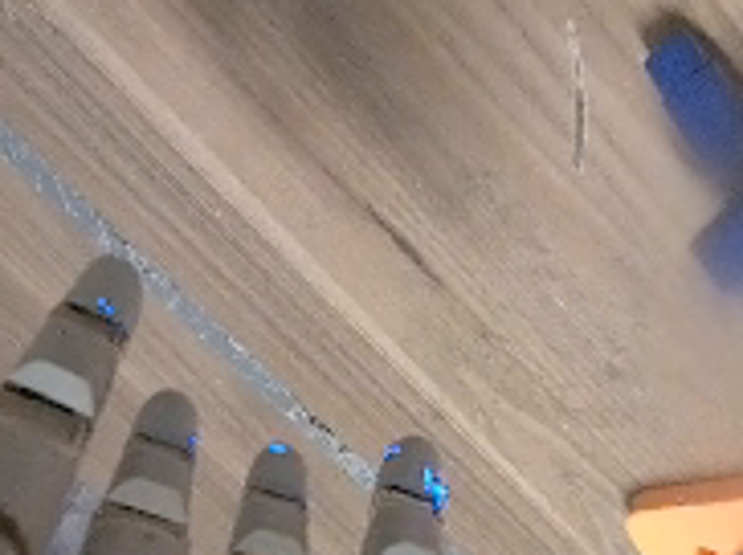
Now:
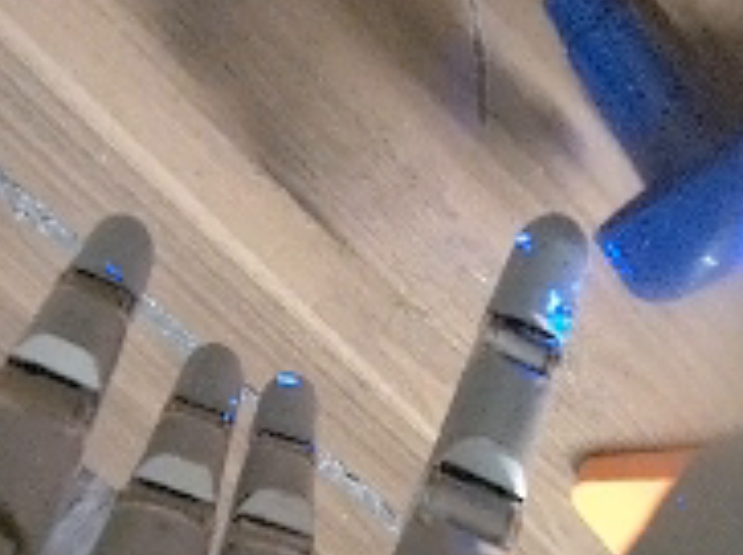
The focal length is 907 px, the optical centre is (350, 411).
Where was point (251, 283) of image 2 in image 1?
[342, 324]
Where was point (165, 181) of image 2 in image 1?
[275, 232]
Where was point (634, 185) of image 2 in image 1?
[711, 211]
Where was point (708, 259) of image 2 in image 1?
out of view
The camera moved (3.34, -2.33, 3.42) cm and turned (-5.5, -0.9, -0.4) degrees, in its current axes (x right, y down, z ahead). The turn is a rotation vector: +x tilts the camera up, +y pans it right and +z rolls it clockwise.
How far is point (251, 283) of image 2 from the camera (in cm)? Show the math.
Match in image 1: (342, 324)
Lens distortion: small, but non-square pixels can throw off triangulation
Depth ~ 28.7 cm
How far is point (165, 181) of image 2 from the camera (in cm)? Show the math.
Match in image 1: (275, 232)
Lens distortion: small, but non-square pixels can throw off triangulation
Depth ~ 26.4 cm
